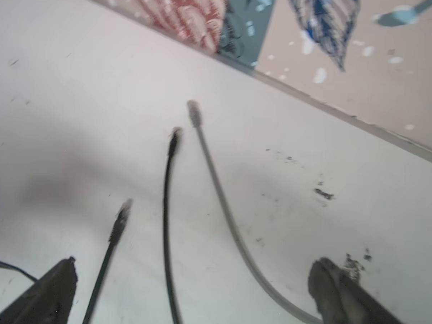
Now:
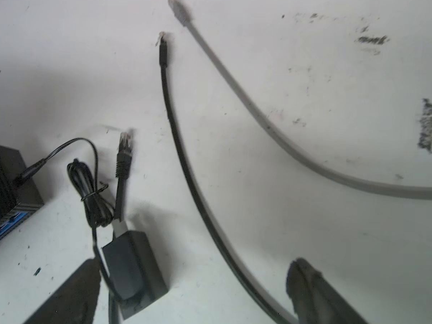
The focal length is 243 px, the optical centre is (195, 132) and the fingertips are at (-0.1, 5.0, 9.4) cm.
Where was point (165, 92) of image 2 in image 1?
[165, 178]
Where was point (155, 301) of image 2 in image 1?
out of view
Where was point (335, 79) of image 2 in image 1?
[292, 215]
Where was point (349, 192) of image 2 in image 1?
[282, 313]
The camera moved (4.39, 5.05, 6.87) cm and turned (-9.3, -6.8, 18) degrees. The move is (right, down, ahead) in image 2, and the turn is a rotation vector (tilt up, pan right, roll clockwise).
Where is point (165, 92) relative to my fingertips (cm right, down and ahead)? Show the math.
Same point in image 1: (165, 178)
Lens distortion: small, but non-square pixels can throw off triangulation
Estimated depth ≈ 26.0 cm
Right of the camera ≈ -3.2 cm
Down from the camera ≈ -3.9 cm
From the fingertips = (right, down, depth) - fingertips = (-3.2, -3.9, 26.0) - (-0.1, 5.0, 9.4) = (-3.1, -8.9, 16.6) cm
Would the fingertips close on that exact spot? no
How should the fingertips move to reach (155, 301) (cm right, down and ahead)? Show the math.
Same point in image 1: out of view, so can't triangulate
Estimated depth ≈ 17.4 cm
Right of the camera ≈ -2.9 cm
Down from the camera ≈ 11.4 cm
From the fingertips = (right, down, depth) - fingertips = (-2.9, 11.4, 17.4) - (-0.1, 5.0, 9.4) = (-2.8, 6.4, 8.0) cm
Would the fingertips close on that exact spot? no
